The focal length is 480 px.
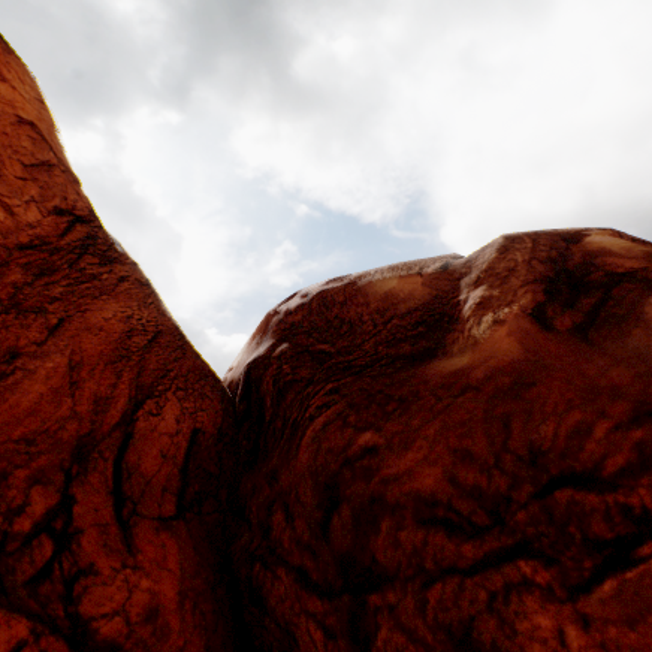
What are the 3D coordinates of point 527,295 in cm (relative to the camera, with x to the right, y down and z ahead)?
(389, -60, 915)

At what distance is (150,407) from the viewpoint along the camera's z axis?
32.4 ft

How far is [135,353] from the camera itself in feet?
33.6

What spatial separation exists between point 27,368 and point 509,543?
25.7 ft

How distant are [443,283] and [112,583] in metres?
8.77

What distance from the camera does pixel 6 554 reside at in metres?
6.20

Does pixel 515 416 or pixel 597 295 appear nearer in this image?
pixel 515 416

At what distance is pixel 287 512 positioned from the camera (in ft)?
32.1

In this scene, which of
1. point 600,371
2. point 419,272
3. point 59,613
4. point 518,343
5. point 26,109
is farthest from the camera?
point 419,272

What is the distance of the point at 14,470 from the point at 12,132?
6571 mm

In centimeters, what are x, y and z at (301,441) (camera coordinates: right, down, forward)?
(-52, 248, 1039)

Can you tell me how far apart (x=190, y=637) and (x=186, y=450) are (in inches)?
140

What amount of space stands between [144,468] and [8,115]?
24.5ft

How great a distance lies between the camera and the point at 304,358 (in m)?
12.3

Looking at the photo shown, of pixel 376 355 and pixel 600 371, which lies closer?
pixel 600 371

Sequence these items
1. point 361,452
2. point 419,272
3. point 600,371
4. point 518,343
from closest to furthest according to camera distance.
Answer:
point 600,371 < point 518,343 < point 361,452 < point 419,272

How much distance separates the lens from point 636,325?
8.07 metres

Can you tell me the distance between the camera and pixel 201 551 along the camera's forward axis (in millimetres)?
10130

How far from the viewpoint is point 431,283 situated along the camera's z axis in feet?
38.4

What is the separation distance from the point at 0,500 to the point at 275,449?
5.61 meters

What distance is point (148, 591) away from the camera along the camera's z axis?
7888 millimetres

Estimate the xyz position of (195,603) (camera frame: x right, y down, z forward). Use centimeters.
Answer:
(-236, 500, 887)

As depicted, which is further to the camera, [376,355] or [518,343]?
[376,355]
